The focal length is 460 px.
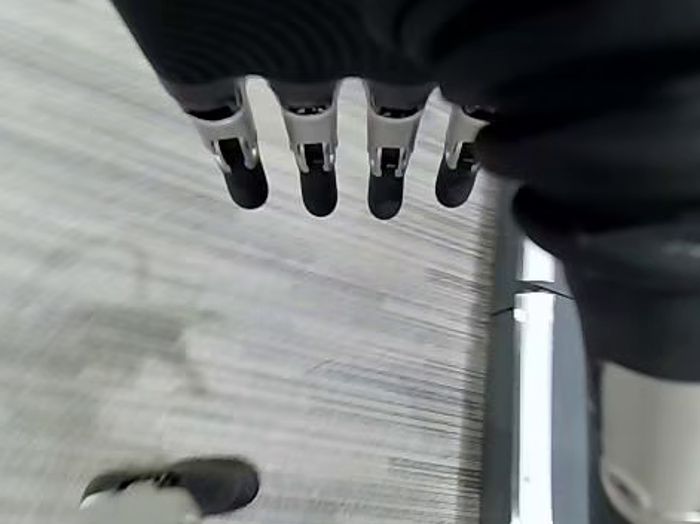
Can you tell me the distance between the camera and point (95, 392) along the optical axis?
1.869 ft

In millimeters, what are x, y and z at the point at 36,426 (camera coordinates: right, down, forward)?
(-354, 188, 541)

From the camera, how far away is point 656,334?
0.054 meters

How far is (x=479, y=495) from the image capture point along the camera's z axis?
0.681 m

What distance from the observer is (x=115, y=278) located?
24.44 inches

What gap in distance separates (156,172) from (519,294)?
21.31 inches

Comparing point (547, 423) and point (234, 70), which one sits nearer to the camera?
point (234, 70)

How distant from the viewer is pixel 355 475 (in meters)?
0.630

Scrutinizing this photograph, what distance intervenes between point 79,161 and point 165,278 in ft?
0.618

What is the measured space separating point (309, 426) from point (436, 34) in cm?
62.9

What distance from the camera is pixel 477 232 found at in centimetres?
84.7

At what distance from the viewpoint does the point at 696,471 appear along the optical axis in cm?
5.8

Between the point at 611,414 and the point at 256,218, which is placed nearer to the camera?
the point at 611,414

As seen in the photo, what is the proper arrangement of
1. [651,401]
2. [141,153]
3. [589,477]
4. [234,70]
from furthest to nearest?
[141,153], [589,477], [234,70], [651,401]

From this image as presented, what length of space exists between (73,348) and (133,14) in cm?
59.5

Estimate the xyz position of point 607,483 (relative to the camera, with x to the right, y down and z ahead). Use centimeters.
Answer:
(4.4, 3.8, 7.4)

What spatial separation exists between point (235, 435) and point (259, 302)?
18.4 centimetres

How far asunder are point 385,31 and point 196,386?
605mm

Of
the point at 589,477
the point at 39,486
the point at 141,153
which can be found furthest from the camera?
the point at 141,153

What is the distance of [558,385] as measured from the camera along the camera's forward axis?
1.997 ft

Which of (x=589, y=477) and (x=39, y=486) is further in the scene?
(x=589, y=477)

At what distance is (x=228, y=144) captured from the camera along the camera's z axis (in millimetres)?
163

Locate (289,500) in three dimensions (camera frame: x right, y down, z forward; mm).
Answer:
(-81, 315, 592)
